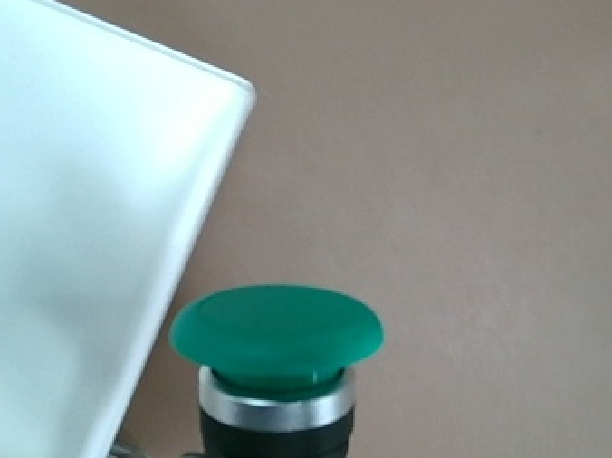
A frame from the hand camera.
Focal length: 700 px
required jaw opening for the green cap at 276,339 - 38 mm.
